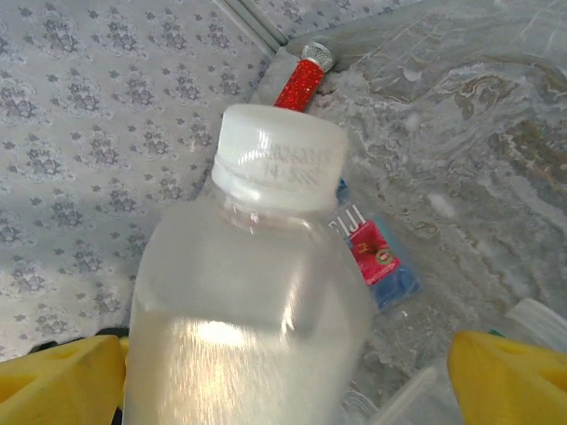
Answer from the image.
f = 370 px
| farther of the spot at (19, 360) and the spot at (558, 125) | The spot at (558, 125). |
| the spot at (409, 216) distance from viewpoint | 340 mm. |
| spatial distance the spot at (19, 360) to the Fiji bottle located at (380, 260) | 241 mm. |
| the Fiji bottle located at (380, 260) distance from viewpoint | 279 mm. |
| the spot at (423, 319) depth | 289 mm. |
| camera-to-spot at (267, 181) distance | 82 mm. |
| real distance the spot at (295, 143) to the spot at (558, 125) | 301 mm. |
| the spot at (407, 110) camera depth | 399 mm. |
